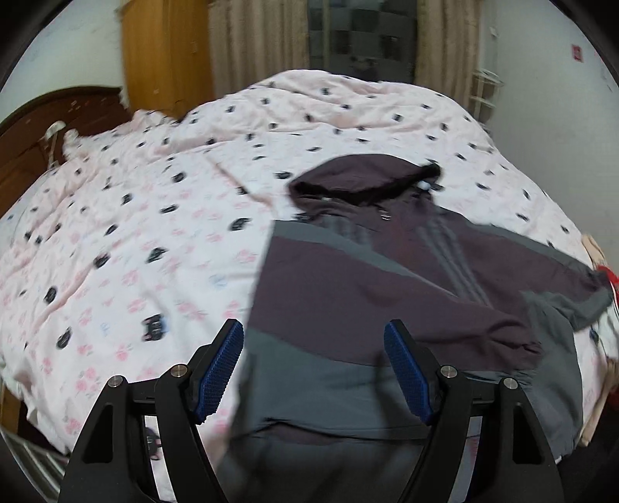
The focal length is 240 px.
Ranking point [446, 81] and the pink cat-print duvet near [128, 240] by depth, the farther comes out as point [446, 81].
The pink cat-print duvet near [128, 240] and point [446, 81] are 226.0 cm apart.
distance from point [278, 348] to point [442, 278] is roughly 16.5 cm
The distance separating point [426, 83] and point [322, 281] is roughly 213.5 cm.
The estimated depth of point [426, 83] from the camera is 138.1 cm.
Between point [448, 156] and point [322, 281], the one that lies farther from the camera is point [448, 156].
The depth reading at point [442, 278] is 20.6 cm.
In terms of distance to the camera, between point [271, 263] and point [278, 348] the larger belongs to point [271, 263].
